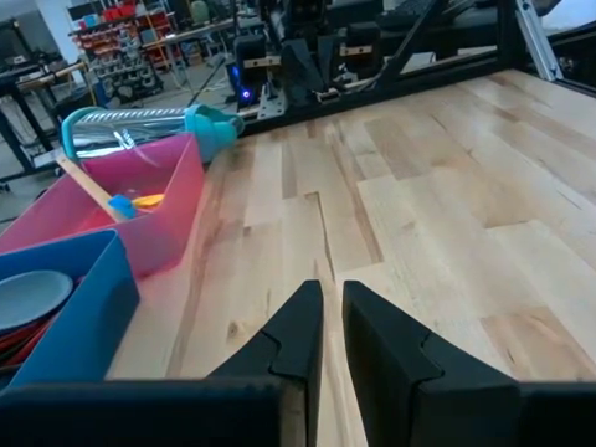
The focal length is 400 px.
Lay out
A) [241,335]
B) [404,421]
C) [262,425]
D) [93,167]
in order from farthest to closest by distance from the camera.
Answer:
[93,167] > [241,335] > [404,421] > [262,425]

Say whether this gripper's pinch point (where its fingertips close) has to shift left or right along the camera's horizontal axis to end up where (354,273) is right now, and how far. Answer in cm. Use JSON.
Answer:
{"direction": "right", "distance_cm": 2.8}

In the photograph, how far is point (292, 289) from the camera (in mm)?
266

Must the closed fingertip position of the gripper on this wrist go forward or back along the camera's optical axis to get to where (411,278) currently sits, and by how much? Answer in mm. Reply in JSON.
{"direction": "forward", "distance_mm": 141}

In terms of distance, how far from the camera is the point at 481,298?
8.92 inches

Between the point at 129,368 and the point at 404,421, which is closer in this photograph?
the point at 404,421

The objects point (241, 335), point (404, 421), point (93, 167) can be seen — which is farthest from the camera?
point (93, 167)

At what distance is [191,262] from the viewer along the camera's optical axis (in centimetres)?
31.5

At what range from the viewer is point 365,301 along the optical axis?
0.296ft

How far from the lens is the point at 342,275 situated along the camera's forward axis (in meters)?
0.267

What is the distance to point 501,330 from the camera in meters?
0.208

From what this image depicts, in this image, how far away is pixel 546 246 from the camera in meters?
0.244

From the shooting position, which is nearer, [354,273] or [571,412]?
[571,412]

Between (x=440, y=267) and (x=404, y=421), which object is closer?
(x=404, y=421)

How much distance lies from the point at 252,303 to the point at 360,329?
18.9 centimetres

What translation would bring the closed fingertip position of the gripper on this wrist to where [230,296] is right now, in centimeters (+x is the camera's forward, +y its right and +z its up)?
(16.7, -5.6, -3.0)

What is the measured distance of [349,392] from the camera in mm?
201

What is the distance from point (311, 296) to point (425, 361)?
35 mm

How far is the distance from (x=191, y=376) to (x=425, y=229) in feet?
0.591

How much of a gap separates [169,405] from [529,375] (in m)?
0.202

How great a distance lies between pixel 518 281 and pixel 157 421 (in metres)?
0.240

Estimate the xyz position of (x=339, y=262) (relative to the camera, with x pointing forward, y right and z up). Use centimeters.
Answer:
(27.6, 2.9, -2.7)

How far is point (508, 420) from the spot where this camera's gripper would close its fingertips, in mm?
73

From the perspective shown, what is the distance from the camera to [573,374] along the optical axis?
183 mm

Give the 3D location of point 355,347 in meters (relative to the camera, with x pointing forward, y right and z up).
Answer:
(0.090, 0.013, -0.028)

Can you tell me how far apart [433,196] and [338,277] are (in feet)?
0.342

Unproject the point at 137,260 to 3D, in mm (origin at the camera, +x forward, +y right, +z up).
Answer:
(331, -133, -30)
